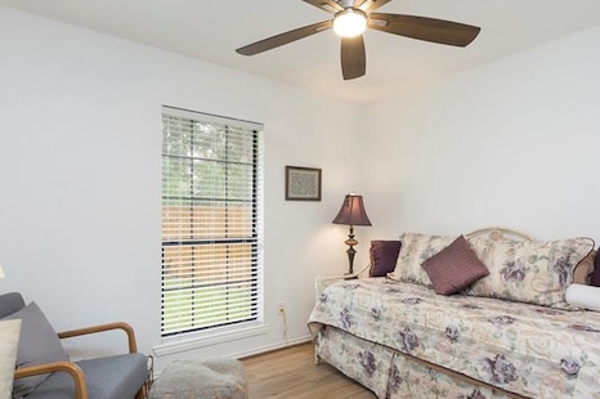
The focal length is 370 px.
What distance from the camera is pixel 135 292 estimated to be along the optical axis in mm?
2831

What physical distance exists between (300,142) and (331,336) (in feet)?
6.29

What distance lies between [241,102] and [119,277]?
1.80m

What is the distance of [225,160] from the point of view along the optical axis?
11.2ft

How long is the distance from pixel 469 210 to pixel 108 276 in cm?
299

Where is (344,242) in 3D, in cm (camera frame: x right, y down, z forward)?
(50, 49, 414)

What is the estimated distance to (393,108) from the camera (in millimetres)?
4014

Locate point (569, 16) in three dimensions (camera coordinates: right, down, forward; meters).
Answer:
(1.74, -1.18, 2.46)

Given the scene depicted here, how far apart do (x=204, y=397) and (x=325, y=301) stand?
4.11ft

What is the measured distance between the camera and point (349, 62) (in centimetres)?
222

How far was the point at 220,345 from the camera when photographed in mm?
3221

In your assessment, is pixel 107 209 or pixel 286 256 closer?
pixel 107 209

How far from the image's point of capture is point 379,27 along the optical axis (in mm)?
1984

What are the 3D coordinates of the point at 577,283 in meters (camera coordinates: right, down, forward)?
(1.76, 0.54, 2.30)

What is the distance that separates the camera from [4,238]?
2384 mm

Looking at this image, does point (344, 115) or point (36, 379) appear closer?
point (36, 379)

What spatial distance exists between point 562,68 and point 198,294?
3.34 metres

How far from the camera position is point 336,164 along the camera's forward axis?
162 inches

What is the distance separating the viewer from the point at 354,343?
9.14 feet

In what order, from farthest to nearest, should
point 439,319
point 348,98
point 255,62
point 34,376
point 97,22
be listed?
point 348,98 → point 255,62 → point 97,22 → point 439,319 → point 34,376

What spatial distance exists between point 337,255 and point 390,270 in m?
0.82

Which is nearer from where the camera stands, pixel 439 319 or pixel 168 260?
pixel 439 319

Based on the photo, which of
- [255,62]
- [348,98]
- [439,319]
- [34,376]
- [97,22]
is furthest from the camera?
[348,98]
